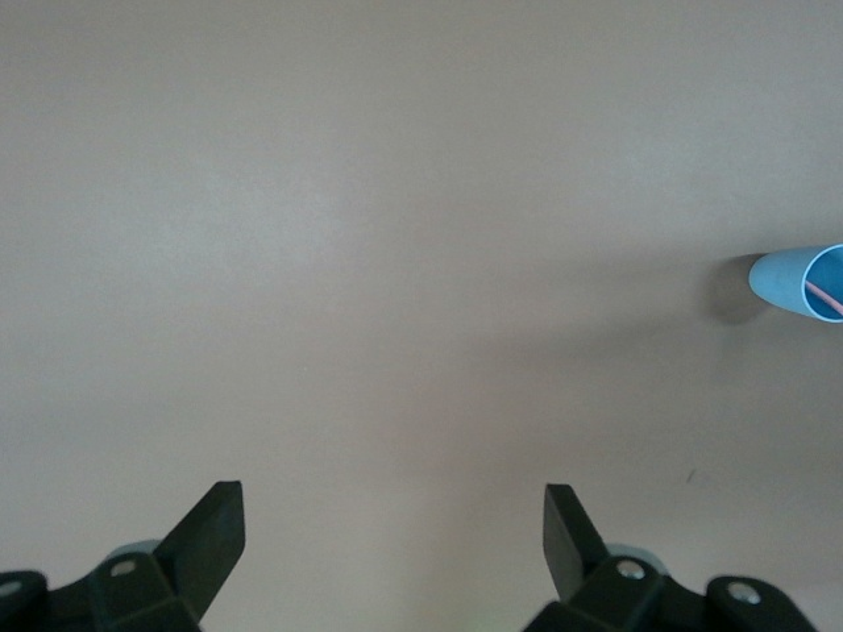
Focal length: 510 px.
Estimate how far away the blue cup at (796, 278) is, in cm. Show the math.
Real span ≈ 6.6 cm
Edges: (796, 249), (796, 312)
Apparent span = 312 − 249 = 63 px
Distance = focal length × real span ÷ apparent span = 510 × 6.6 ÷ 63 = 53.4 cm
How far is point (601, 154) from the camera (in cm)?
57.9
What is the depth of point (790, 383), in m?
0.623
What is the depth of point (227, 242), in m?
0.590
